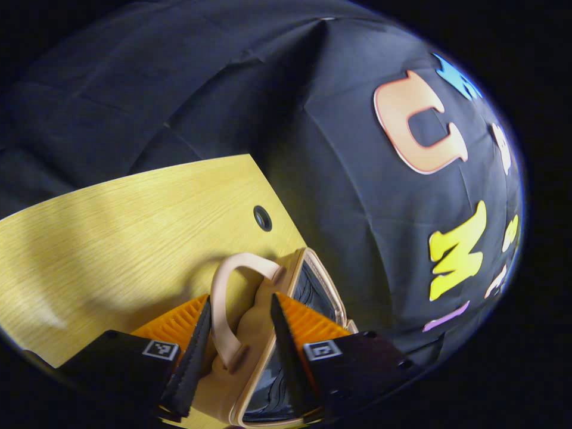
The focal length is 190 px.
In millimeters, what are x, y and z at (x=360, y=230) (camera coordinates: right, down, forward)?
(182, 44, 435)

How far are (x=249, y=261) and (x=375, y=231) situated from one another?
36.5cm

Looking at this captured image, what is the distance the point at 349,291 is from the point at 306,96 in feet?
1.93

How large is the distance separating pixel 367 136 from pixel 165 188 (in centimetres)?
39.5

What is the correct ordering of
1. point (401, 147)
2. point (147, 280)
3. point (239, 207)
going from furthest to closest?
point (401, 147)
point (239, 207)
point (147, 280)

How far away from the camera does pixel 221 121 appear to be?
14.70 inches

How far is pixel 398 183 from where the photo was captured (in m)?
0.38

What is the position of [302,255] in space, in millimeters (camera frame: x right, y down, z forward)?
(21, 54, 217)

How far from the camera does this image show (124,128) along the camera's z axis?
0.29 meters

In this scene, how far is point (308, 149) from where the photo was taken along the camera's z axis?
38.4 centimetres

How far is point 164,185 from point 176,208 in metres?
0.03

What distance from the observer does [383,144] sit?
354 millimetres

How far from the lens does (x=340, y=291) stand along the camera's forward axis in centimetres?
51.5

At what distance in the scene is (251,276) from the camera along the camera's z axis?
0.22m

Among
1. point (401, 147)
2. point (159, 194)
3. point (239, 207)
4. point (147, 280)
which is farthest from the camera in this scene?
point (401, 147)

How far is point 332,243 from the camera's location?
460mm

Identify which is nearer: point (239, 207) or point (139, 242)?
point (139, 242)

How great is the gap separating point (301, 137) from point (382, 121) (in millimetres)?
196

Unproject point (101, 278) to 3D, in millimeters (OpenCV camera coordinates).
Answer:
(-119, 50, 73)

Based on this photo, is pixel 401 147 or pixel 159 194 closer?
pixel 159 194

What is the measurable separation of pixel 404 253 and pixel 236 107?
587mm

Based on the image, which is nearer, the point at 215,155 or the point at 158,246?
the point at 158,246

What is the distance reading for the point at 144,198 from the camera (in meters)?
0.13
